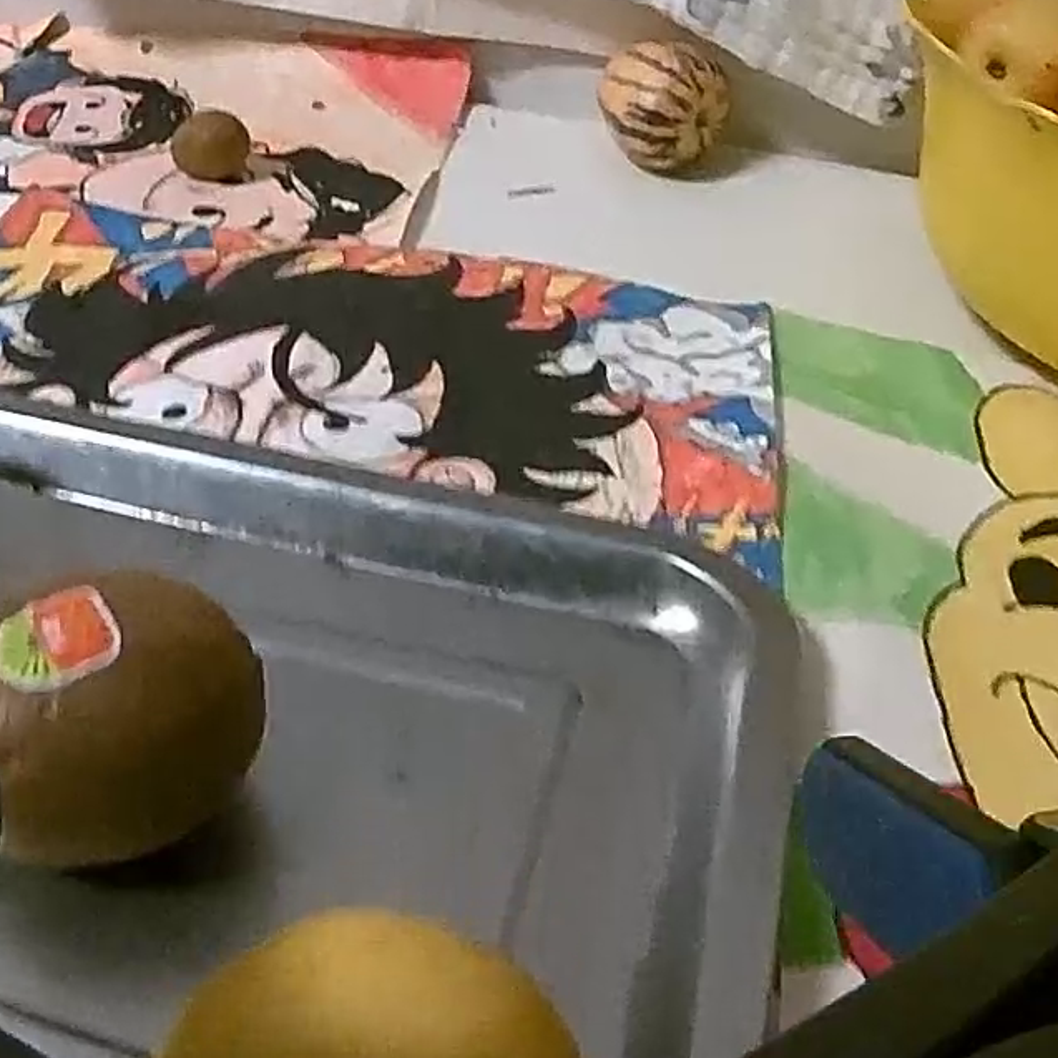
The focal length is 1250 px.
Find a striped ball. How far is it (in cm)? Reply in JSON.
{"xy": [656, 95], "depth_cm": 46.1}
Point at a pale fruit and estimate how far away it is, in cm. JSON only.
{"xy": [352, 994], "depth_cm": 14.2}
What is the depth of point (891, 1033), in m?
0.061
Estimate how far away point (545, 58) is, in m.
0.518
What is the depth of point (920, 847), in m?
0.099
